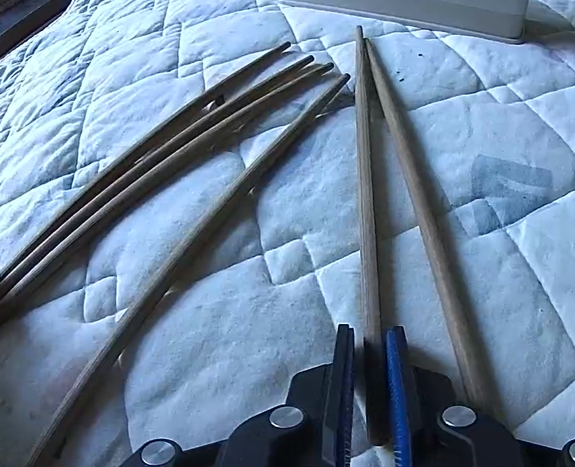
Q: Please tell me the depth of point x=189, y=341 as seen from the camera. Use centimetres. No need to be exact.
A: about 14 cm
Q: From where the camera stands, is point x=453, y=137 or point x=485, y=336 closer?
A: point x=485, y=336
Q: ok so point x=33, y=191 and point x=185, y=3, which one is further away from the camera in this shot
A: point x=185, y=3
Q: Please determine whether point x=296, y=33 is closer to the camera than point x=561, y=187.
A: nope
Q: Give the 3D distance separating point x=296, y=33 and point x=561, y=187. Use centimetres. No need to be exact.
A: about 19 cm
Q: Based on this photo, what's the distance between point x=453, y=137 and point x=185, y=3? Use centimetres. No need to be exact.
A: about 28 cm
